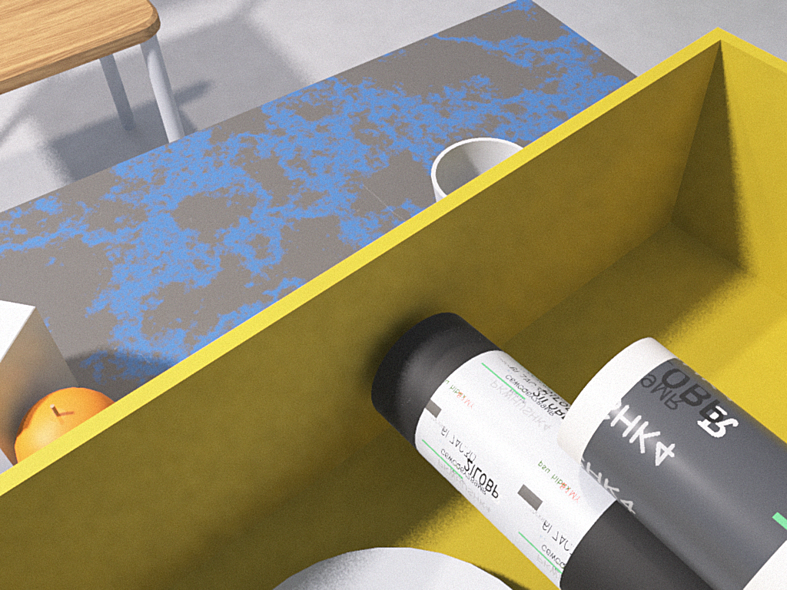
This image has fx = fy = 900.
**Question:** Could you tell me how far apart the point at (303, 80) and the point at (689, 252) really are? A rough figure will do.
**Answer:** 1.43 m

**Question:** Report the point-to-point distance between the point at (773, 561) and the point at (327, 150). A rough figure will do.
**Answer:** 0.53 m

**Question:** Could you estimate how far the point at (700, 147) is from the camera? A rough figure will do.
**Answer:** 0.64 m

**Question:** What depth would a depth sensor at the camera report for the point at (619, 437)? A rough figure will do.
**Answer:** 0.39 m

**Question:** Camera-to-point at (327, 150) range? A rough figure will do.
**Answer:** 0.78 m

